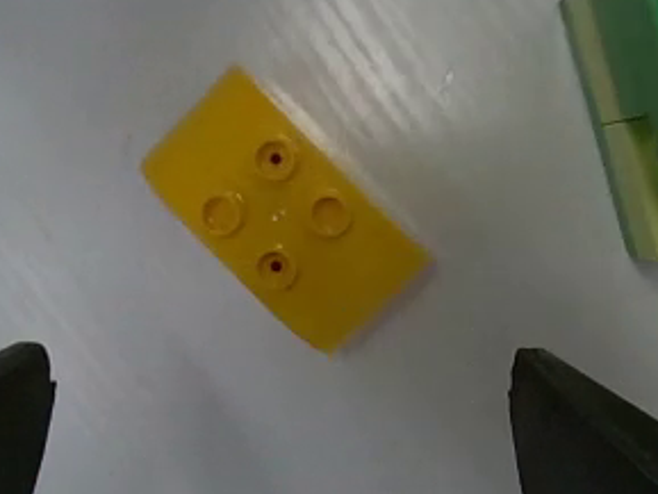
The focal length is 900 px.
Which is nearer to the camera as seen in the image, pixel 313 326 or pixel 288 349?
pixel 313 326

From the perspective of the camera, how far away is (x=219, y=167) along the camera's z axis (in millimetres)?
187

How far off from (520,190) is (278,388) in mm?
78

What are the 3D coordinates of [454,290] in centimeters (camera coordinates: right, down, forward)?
(3.1, 1.1, 22.3)

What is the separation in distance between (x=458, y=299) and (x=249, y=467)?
69 mm

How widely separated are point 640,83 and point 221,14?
103 mm

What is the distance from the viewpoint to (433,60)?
0.22 metres

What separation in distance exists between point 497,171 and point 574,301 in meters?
0.04

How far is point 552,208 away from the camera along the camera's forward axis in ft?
0.72

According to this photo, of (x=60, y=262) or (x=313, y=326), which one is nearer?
(x=313, y=326)

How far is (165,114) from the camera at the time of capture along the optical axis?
0.22 metres

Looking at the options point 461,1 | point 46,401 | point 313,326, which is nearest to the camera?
point 46,401

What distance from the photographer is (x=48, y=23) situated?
0.22 metres

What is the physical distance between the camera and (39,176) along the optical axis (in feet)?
0.75

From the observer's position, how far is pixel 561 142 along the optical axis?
0.715 feet

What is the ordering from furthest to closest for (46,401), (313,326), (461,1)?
(461,1) → (313,326) → (46,401)

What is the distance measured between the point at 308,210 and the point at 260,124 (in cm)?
2.1

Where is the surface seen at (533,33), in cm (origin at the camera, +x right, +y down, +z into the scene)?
(4.9, -5.1, 21.6)

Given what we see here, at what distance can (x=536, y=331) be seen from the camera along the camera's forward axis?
222 mm

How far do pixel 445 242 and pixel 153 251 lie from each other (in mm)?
74

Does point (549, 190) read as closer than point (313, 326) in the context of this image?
No

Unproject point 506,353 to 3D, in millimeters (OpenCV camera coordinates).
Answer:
(44, 27, 223)

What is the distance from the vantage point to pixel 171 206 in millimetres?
189
